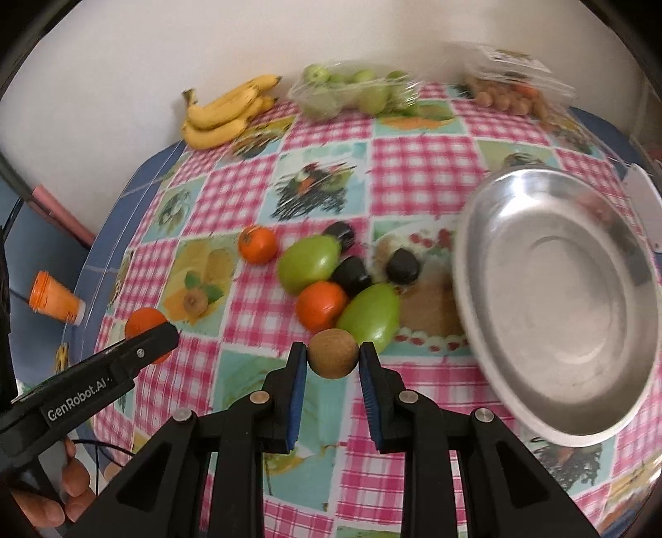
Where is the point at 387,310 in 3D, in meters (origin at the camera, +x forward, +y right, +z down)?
(0.152, 0.035, 0.016)

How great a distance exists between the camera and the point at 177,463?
4.3cm

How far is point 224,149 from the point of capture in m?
0.370

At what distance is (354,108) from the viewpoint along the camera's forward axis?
0.282 meters

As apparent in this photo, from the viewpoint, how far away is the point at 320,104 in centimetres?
27.2

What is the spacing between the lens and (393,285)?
0.614 ft

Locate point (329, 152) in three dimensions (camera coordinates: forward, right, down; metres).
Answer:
(0.274, -0.001, -0.158)

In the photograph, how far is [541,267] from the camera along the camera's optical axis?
0.154 metres

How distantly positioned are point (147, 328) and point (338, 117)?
335mm

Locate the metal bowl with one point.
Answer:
(555, 301)

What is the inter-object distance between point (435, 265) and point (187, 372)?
9.48 inches

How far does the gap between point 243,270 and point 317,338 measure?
0.147m

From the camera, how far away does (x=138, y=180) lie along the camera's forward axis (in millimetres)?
488

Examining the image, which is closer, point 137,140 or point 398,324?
point 398,324

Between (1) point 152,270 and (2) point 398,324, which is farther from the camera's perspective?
(1) point 152,270

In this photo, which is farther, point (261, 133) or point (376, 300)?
point (261, 133)

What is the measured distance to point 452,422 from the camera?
0.218 ft

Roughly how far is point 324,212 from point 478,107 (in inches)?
11.48
